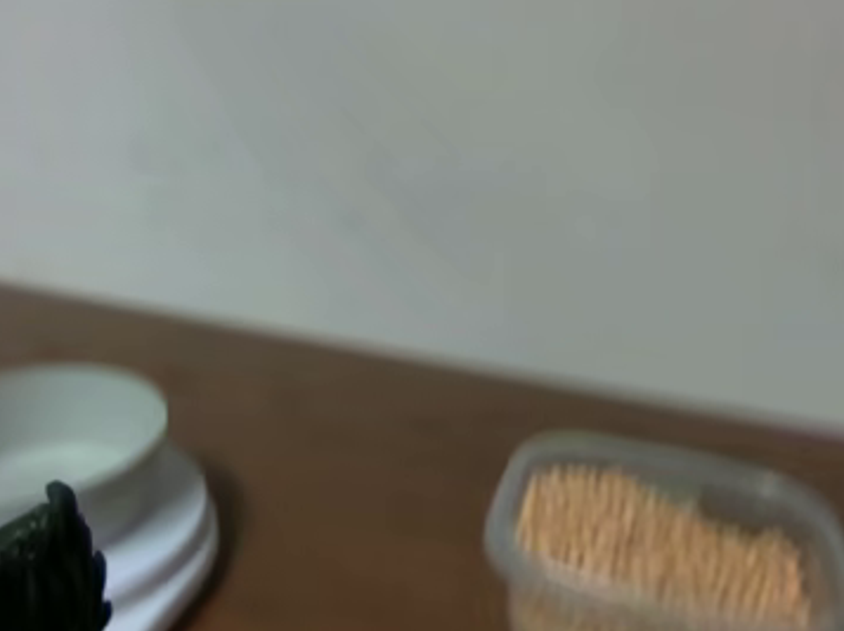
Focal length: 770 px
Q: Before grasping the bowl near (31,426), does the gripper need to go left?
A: yes
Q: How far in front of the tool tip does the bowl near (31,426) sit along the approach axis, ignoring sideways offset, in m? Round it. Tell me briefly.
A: 0.26 m or so.
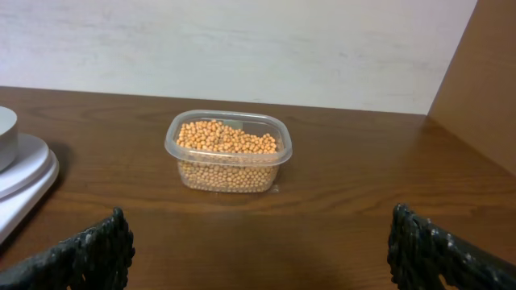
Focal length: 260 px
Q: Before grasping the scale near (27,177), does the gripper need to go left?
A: yes
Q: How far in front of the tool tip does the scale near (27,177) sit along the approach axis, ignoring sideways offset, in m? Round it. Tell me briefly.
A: 0.17 m or so.
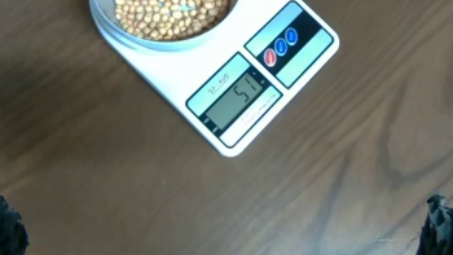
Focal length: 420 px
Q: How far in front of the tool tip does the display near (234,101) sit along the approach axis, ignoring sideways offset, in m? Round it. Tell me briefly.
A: 0.24 m or so.
